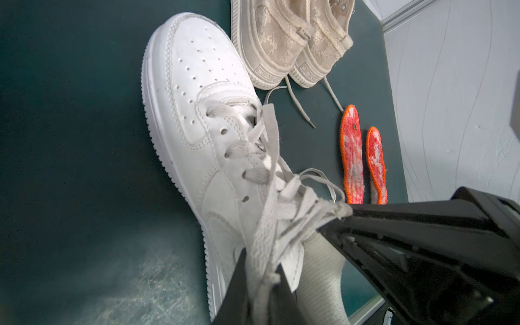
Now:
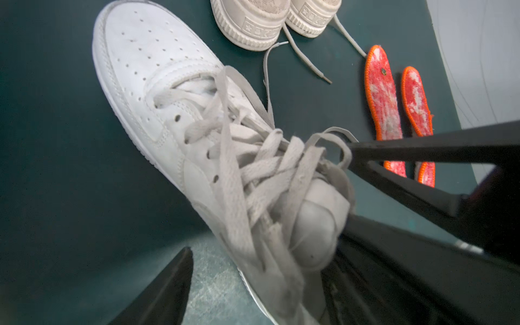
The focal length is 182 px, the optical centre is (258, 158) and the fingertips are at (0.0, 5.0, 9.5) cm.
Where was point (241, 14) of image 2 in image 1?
[257, 61]
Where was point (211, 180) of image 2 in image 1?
[241, 199]
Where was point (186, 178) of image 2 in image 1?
[212, 188]
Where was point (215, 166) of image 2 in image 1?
[248, 187]
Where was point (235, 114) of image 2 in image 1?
[264, 146]
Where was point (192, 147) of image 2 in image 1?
[230, 162]
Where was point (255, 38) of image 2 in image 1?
[263, 80]
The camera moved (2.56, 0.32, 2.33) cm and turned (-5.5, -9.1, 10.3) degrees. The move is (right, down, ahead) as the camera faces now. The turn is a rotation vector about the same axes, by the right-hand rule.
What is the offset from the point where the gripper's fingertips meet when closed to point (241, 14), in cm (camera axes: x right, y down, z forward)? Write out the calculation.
Match in image 1: (257, 61)
Lens distortion: small
Corrected for the turn = (257, 61) rotated by (5.5, 9.1, -10.3) degrees = (267, 36)
Disparity in x = 267 − 241 = 26 px
Pixels from centre = 267 − 258 = 9 px
Depth = (focal length × move right − pixels from centre × move ahead) / disparity = (182 × 2.56 − 9 × 2.33) / 26 = (465.92 − 20.97) / 26 = 444.95 / 26 = 17.1 cm
Right of the camera ≈ -1.6 cm
Down from the camera ≈ -12.7 cm
Offset = (right, down, depth) − fingertips = (-1.6, -12.7, 17.1) − (0.0, 5.0, 9.5) = (-1.6, -17.7, 7.6) cm
Between the fingers? no
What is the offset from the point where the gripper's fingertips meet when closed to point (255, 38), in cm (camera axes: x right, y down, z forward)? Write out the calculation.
Match in image 1: (263, 80)
Lens distortion: small, but non-square pixels can throw off triangulation
Estimated depth ≈ 18.7 cm
Right of the camera ≈ -0.3 cm
Down from the camera ≈ -11.6 cm
Offset = (right, down, depth) − fingertips = (-0.3, -11.6, 18.7) − (0.0, 5.0, 9.5) = (-0.3, -16.6, 9.2) cm
Between the fingers? no
